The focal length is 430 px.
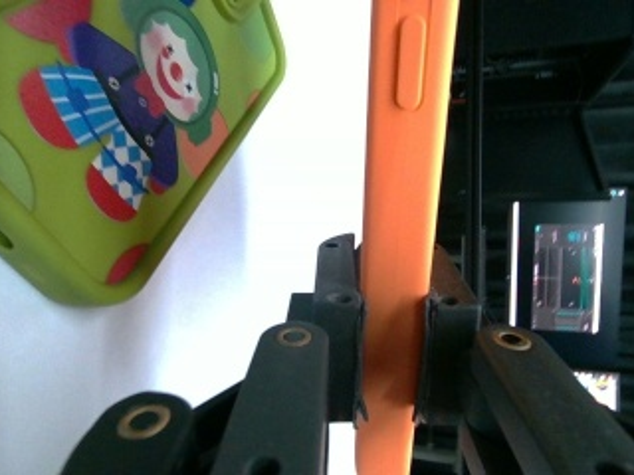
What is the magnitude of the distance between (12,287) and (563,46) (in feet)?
4.706

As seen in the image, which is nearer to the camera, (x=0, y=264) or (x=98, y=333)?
(x=0, y=264)

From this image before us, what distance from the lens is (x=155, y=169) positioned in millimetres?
130

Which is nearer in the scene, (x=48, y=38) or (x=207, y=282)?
(x=48, y=38)

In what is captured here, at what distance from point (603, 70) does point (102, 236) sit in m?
1.624

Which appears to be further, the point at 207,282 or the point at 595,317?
the point at 595,317

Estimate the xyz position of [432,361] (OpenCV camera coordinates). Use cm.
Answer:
(2.1, 2.3, 7.8)

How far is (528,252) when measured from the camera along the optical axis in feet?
4.486

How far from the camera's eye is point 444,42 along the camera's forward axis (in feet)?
0.213

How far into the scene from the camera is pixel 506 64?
4.959ft

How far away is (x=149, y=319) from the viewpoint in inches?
5.69

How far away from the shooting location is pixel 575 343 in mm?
1376

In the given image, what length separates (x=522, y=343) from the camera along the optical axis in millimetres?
68

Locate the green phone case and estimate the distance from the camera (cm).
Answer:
[94, 127], 11.0 cm

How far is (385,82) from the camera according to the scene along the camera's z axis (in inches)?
2.68

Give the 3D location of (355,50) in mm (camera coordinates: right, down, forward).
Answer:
(33, -161, 369)

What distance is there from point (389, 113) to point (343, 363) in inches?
1.74

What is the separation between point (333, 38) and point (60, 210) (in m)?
0.267
